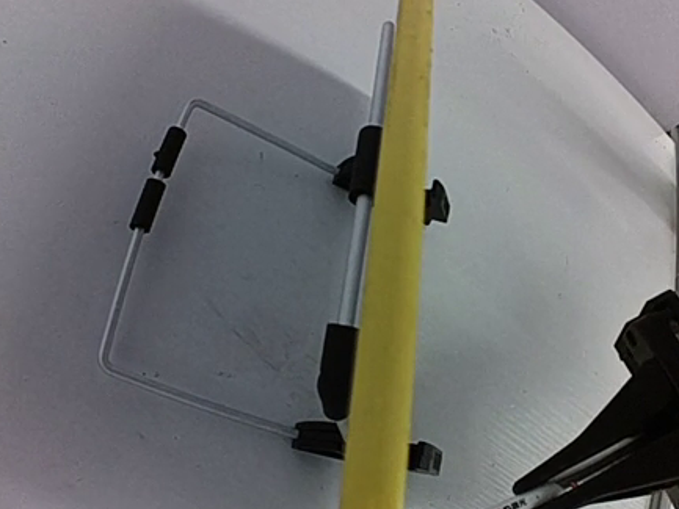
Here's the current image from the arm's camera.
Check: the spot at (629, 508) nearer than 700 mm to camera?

yep

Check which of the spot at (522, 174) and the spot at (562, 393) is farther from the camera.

the spot at (522, 174)

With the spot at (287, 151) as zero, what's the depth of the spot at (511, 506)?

-124 mm

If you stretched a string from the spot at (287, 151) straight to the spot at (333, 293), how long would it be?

93 mm

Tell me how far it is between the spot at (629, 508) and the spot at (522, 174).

275 mm

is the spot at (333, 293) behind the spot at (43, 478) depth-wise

yep

